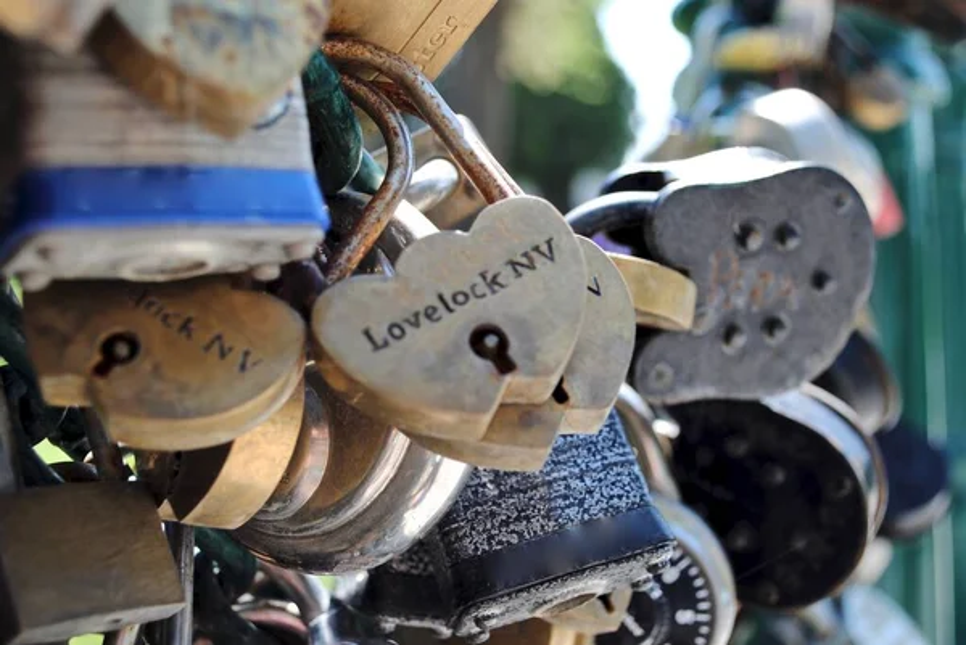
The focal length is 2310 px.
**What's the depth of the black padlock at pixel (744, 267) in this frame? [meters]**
0.422 m.

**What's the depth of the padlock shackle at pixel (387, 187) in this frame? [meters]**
0.345 m.

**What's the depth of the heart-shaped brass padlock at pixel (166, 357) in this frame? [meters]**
0.305 m.

